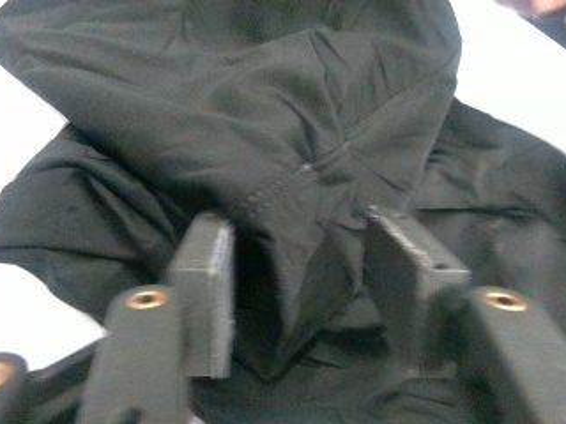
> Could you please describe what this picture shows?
A crumpled piece of black fabric with a visible seam lies on a white surface, with the dark jaws of a gripper reaching in from the bottom of the view.
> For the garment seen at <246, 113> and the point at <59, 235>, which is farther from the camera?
the garment seen at <246, 113>
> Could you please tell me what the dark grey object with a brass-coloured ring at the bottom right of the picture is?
It appears to be part of the gripper, one of its fingers.
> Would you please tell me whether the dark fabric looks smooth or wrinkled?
The fabric looks wrinkled, with many folds and creases.
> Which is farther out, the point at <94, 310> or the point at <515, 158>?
the point at <515, 158>
